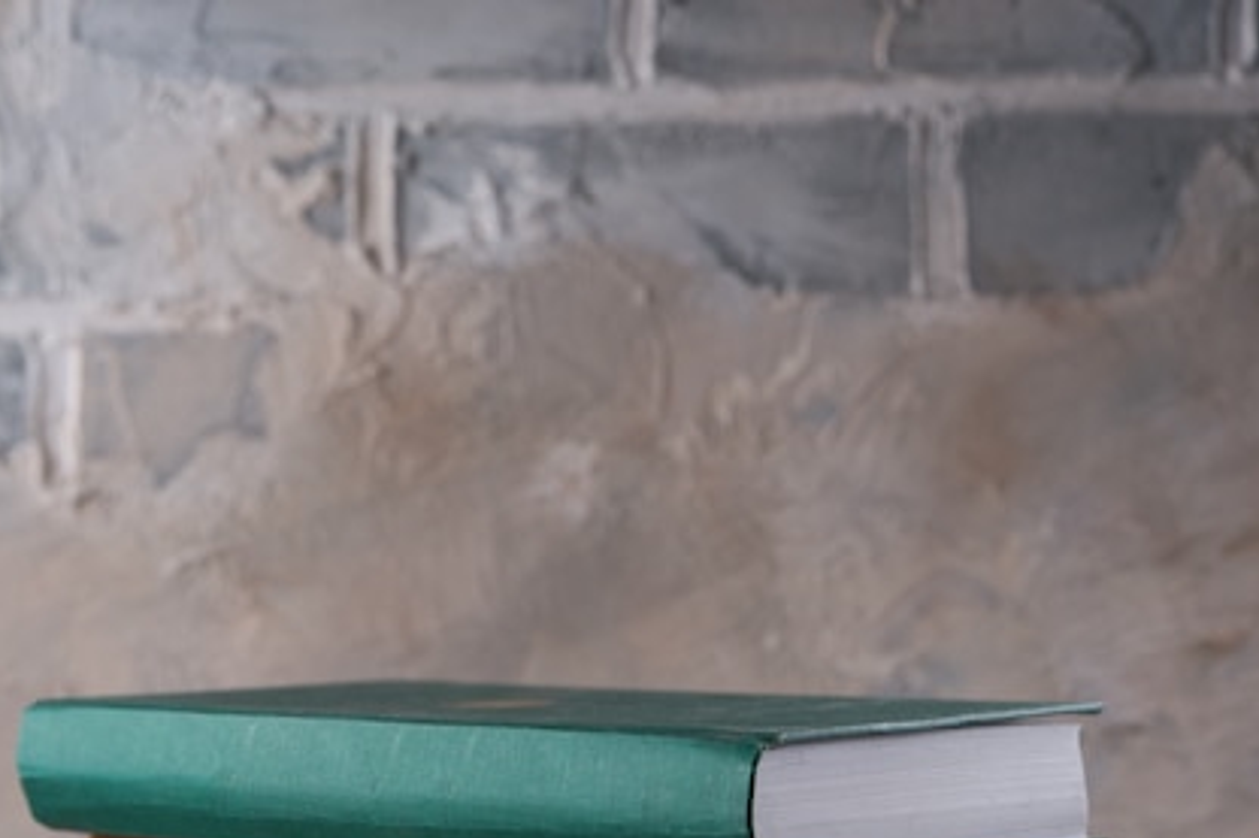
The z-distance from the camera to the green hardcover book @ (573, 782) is 87 centimetres.
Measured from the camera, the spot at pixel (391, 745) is 90 centimetres away.
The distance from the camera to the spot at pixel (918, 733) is 89 centimetres.
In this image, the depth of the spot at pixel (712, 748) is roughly 84 centimetres.
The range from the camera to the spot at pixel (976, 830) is 91 centimetres.
